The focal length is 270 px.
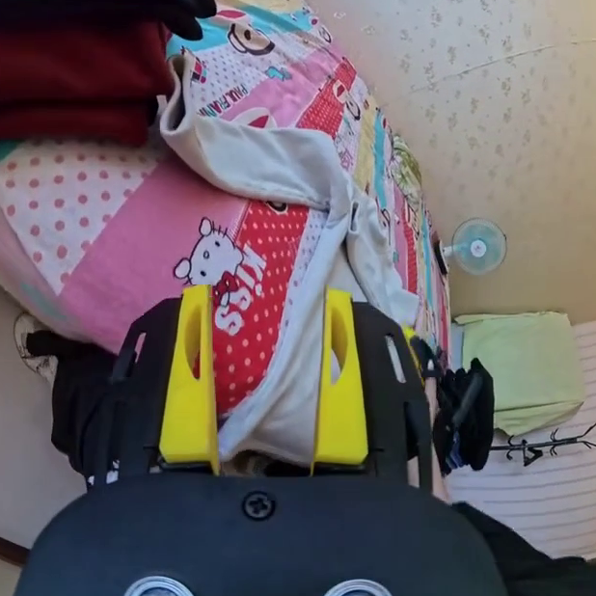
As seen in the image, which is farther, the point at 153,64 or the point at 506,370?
the point at 506,370

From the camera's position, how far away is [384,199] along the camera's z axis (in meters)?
0.902

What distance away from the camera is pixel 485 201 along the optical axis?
151.8cm

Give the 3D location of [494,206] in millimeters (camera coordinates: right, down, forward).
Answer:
(1338, -598, 1523)

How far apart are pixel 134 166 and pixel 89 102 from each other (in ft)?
0.252

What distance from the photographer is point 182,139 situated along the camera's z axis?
19.1 centimetres

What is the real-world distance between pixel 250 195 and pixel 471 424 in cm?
101.7

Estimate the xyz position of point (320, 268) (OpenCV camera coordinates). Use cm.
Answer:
(3.5, -4.4, 41.2)

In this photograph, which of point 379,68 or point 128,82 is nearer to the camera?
point 128,82

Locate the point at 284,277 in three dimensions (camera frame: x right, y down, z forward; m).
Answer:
(-0.018, -0.028, 0.361)

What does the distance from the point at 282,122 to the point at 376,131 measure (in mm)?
869

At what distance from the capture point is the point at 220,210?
290 mm

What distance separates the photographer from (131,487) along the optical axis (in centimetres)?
4.5

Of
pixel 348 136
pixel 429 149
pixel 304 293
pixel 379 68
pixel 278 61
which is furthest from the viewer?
pixel 429 149

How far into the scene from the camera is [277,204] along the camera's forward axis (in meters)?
0.394

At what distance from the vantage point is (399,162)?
1.249m

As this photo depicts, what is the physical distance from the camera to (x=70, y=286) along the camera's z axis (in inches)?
6.61

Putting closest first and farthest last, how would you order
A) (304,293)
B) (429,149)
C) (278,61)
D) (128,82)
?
(128,82) < (304,293) < (278,61) < (429,149)

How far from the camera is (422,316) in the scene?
1.031m

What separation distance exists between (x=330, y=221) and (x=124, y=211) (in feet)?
1.143

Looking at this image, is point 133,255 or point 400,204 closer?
point 133,255

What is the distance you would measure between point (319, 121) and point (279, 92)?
0.139 m

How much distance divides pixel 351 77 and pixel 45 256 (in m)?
1.403
